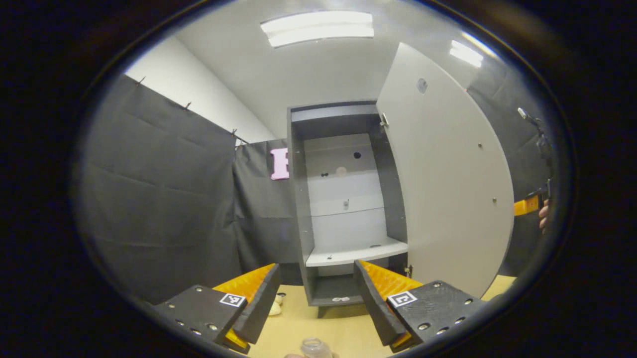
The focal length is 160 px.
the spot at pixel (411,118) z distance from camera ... 35 centimeters
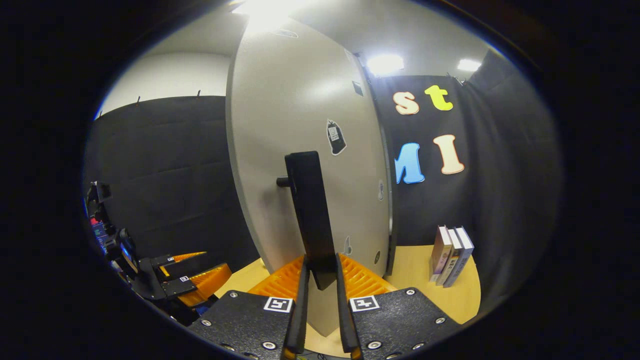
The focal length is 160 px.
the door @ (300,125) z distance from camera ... 16 centimeters
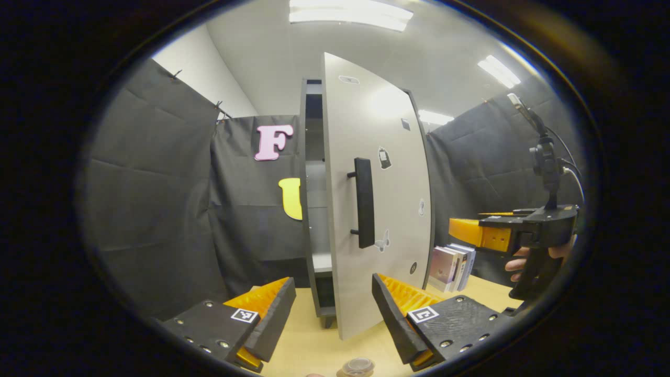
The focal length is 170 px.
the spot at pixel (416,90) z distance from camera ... 208 centimeters
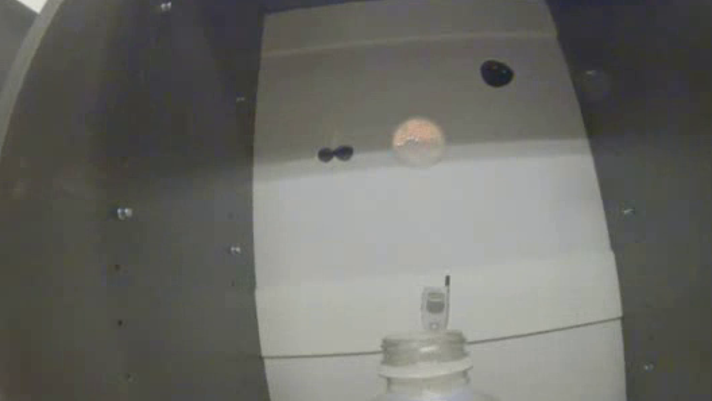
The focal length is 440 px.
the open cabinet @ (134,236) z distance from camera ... 24 centimeters
